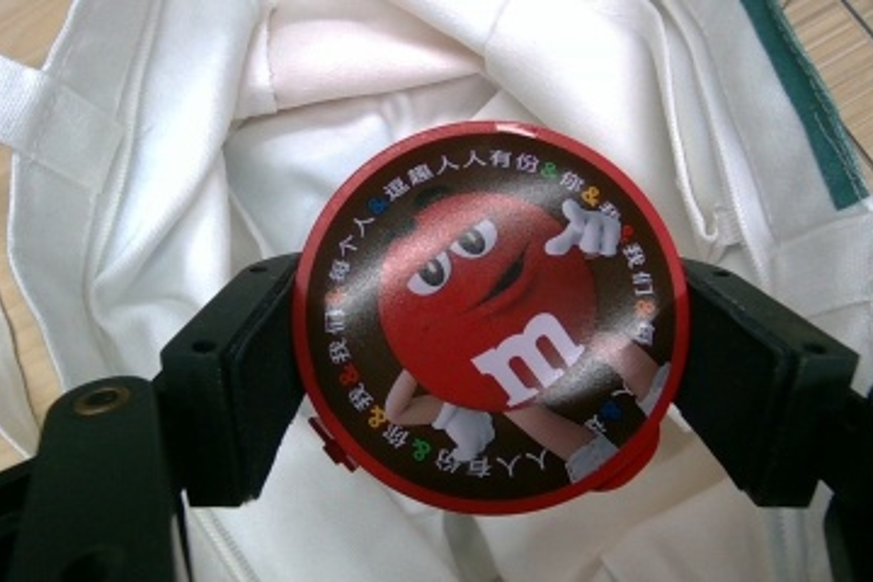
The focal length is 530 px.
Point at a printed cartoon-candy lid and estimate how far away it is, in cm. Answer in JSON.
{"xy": [493, 297], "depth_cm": 7.5}
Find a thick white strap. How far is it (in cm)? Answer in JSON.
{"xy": [1, 100], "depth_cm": 14.2}
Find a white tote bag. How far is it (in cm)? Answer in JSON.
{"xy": [204, 110], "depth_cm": 18.9}
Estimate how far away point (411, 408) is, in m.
0.074
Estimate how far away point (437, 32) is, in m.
0.221
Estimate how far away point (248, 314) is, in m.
0.075
